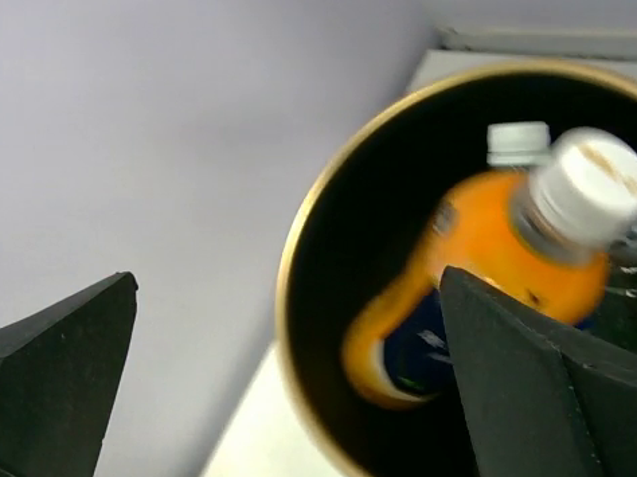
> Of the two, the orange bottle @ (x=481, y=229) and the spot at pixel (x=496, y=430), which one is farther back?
the orange bottle @ (x=481, y=229)
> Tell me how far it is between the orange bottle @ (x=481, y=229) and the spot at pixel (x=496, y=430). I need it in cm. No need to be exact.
about 12 centimetres
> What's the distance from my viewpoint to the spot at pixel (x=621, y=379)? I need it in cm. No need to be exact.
about 7 centimetres
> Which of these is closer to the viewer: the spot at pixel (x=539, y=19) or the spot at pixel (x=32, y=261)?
the spot at pixel (x=32, y=261)
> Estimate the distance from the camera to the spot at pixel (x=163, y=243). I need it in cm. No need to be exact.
about 55 centimetres
